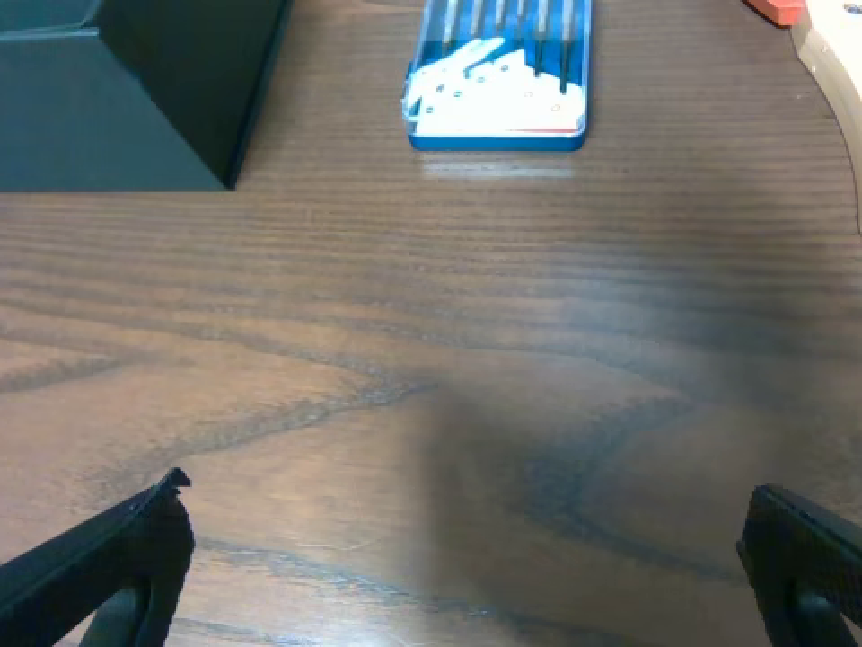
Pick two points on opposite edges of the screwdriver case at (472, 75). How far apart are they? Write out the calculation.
Real size: about 7.2 cm
Endpoints: (408, 75), (588, 75)
Apparent size = 588 - 408 = 180 px
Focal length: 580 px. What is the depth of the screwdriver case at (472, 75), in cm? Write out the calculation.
Depth = focal length * real size / apparent size = 580 * 7.2 / 180 = 23.2 cm
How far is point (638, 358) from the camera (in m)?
0.184
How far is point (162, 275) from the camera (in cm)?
22.1
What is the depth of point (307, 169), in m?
0.234
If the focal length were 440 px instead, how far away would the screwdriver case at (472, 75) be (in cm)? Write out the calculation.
Depth = focal length * real size / apparent size = 440 * 7.2 / 180 = 17.6 cm
